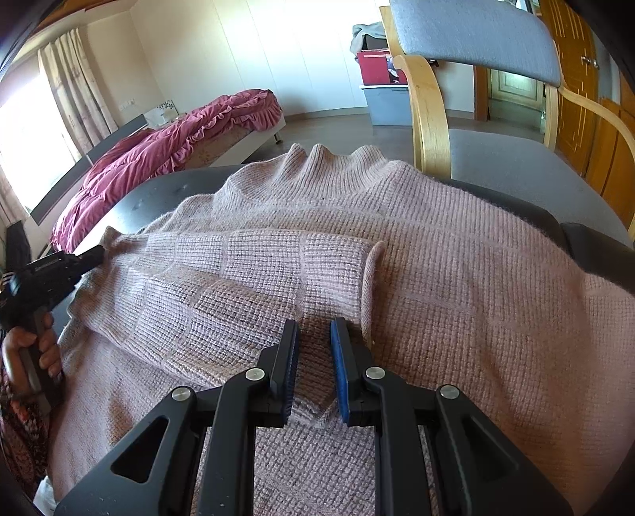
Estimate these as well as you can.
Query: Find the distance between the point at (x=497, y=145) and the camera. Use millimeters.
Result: 351 millimeters
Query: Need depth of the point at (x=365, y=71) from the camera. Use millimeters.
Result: 1273 millimeters
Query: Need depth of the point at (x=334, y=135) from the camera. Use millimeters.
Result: 1637 millimeters
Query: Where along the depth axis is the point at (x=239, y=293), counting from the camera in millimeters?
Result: 136 millimeters
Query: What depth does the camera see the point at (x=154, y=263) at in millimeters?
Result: 184 millimeters
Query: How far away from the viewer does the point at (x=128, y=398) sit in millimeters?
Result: 118 millimeters
